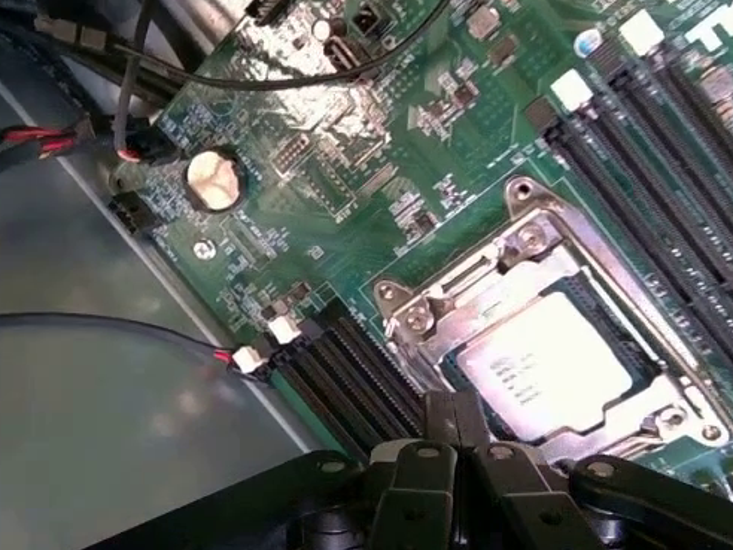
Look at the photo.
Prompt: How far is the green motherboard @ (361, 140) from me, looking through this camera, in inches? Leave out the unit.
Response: 7.3

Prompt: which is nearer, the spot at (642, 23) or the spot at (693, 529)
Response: spot at (693, 529)

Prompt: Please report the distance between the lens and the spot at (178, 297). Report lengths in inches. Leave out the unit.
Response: 8.8

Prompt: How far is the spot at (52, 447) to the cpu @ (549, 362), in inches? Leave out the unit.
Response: 5.6

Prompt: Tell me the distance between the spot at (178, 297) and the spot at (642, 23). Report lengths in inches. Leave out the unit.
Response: 7.0

